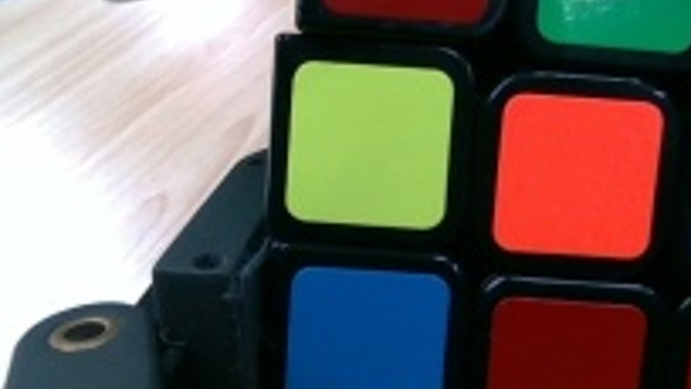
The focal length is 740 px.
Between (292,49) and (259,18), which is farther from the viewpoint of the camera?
(259,18)

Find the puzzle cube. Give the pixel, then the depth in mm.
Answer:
(577, 164), 74 mm

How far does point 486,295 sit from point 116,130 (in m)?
0.279

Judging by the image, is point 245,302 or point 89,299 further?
point 89,299

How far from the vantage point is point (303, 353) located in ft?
0.266

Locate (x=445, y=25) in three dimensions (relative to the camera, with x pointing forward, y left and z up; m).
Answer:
(0.074, -0.010, 0.017)

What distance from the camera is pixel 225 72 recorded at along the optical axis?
34.5 cm

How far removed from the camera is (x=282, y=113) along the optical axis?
3.06 inches

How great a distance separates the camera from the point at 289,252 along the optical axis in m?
0.080

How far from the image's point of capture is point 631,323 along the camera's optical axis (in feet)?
0.243

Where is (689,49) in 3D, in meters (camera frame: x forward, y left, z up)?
(0.070, -0.035, 0.015)

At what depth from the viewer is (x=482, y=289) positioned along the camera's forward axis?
0.253 ft

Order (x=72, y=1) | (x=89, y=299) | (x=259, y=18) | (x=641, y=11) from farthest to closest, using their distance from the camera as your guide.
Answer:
1. (x=72, y=1)
2. (x=259, y=18)
3. (x=89, y=299)
4. (x=641, y=11)

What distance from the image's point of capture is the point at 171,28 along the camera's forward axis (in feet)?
1.285

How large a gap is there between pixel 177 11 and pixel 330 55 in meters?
0.351

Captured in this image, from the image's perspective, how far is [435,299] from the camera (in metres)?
0.077

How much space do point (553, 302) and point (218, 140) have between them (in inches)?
9.58
